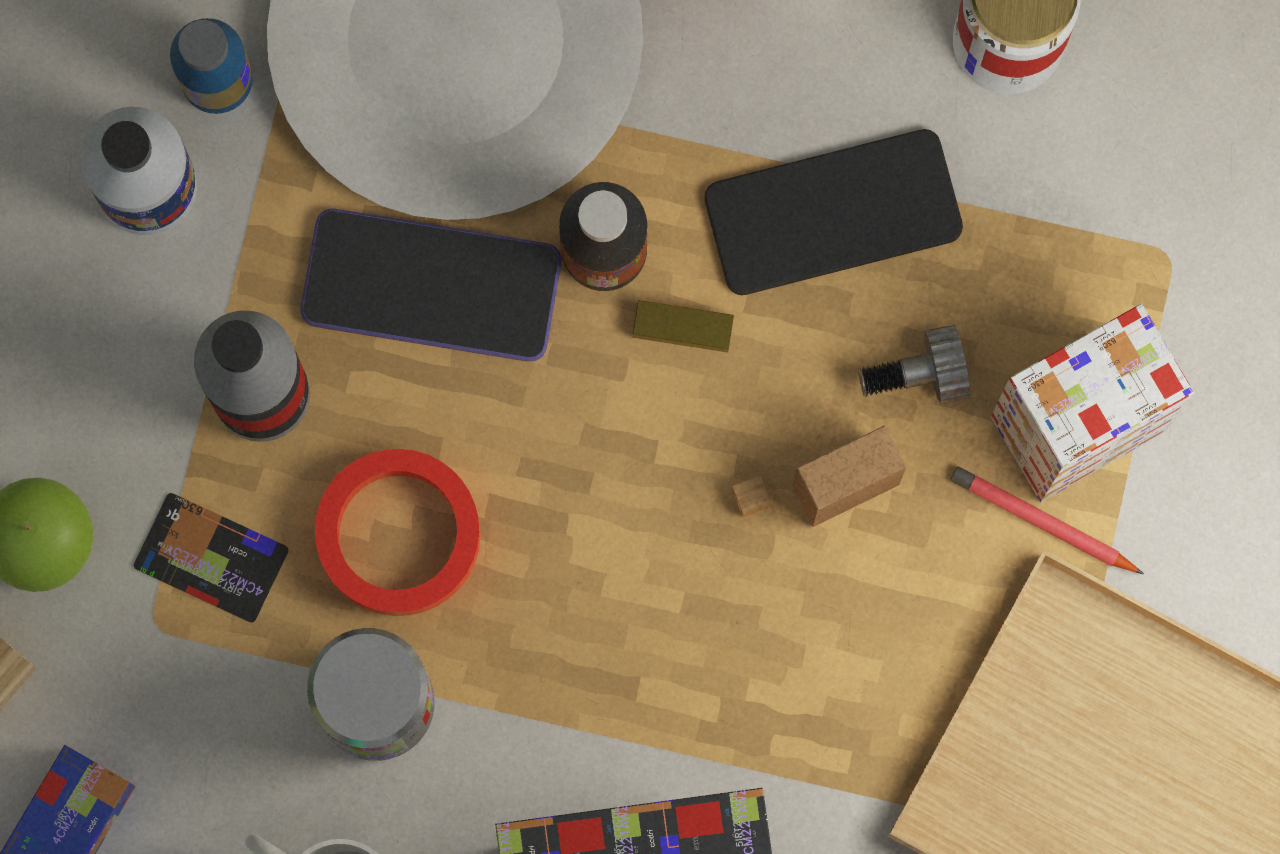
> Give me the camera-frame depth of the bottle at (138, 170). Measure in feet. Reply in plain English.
Roughly 10.0 feet from the viewpoint.
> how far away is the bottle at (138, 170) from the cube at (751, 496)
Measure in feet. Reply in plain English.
Roughly 1.4 feet.
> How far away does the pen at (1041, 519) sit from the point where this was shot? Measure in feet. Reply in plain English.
10.3 feet, roughly.
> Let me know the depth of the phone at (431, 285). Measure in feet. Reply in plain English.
Its depth is about 10.4 feet.
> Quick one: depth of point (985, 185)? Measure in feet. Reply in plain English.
It's roughly 10.4 feet from the lens.
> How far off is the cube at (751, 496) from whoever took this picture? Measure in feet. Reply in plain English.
That's 10.3 feet.
